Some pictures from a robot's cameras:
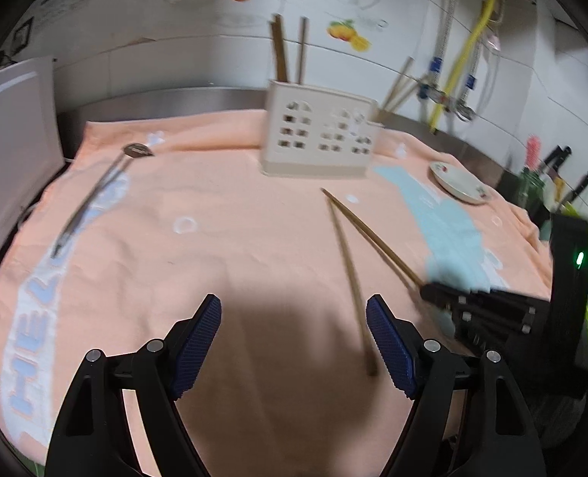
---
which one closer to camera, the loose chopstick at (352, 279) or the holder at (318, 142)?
the loose chopstick
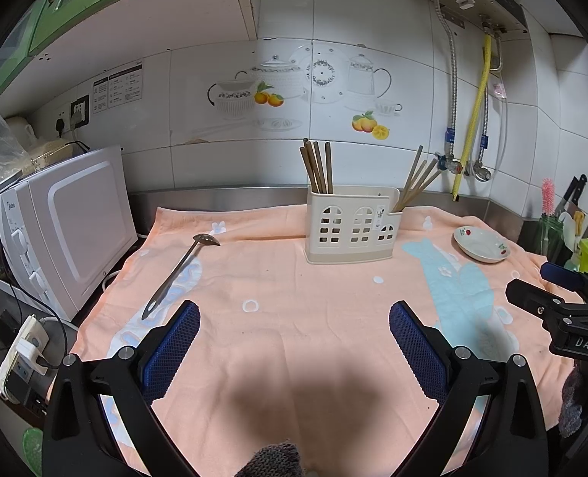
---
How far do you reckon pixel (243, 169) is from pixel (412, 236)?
470 mm
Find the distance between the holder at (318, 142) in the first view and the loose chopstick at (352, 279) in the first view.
214 mm
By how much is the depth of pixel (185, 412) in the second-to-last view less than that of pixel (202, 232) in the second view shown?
428 mm
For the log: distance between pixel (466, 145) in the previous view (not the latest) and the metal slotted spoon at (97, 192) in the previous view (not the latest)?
926 mm
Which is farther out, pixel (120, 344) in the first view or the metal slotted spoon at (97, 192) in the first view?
the metal slotted spoon at (97, 192) in the first view
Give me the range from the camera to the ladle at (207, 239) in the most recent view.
482 mm
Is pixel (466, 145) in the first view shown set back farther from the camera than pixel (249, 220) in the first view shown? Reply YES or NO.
YES
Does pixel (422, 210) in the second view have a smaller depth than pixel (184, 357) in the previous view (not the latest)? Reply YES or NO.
NO
